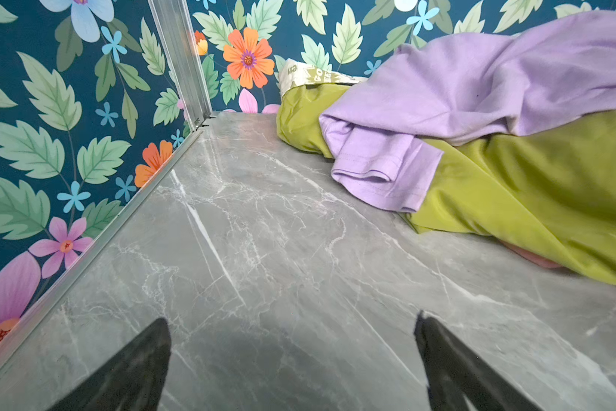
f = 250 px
(1) If the lilac cloth near [464, 89] gets towed away from the middle of the image, which side goes first, left or right?
Solution: Right.
(2) If this photo were printed across a two-page spread, which page would the lilac cloth near [464, 89] be on, right or left?
Solution: Right.
